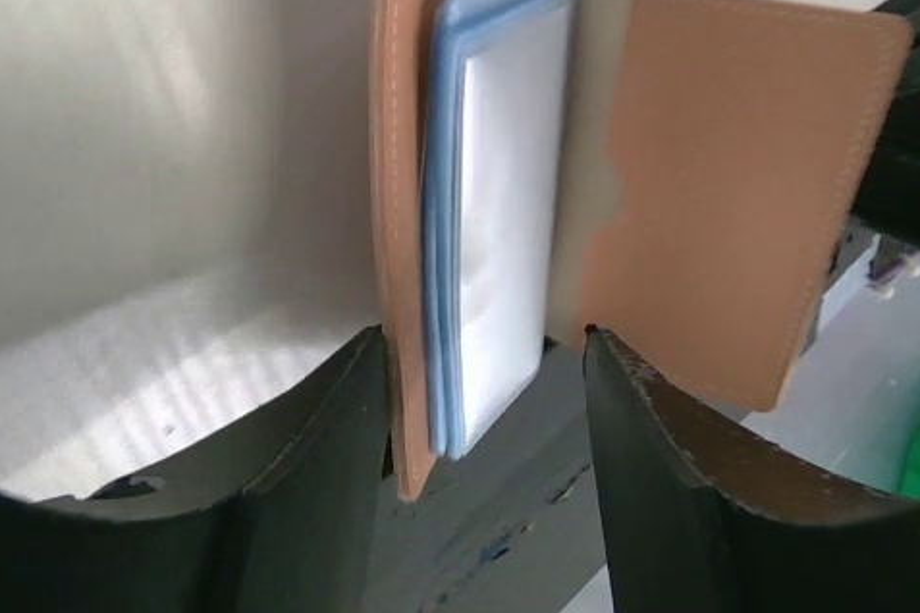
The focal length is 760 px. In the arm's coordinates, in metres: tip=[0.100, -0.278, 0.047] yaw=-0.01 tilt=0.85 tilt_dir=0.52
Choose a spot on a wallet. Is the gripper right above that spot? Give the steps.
Wallet: pixel (724, 116)
Going straight down, the gripper lands at: (454, 323)
Gap right in the picture ~ 0.060 m
Gap up in the picture ~ 0.035 m
Picture right, in the arm's axes = (cos(yaw), sin(yaw)) = (cos(-0.01), sin(-0.01)) = (1.000, -0.010)
Picture up, in the arm's axes = (-sin(yaw), cos(yaw)) = (0.010, 1.000)
Move = gap right * picture right + gap up * picture up = 0.060 * (1.000, -0.010) + 0.035 * (0.010, 1.000) = (0.060, 0.034) m
New position = tip + move = (0.100, -0.278) + (0.060, 0.034) = (0.160, -0.244) m
Distance to move = sqrt(0.060**2 + 0.034**2) = 0.069 m
Lined up (within 0.02 m)? 0.069 >= 0.02, so no
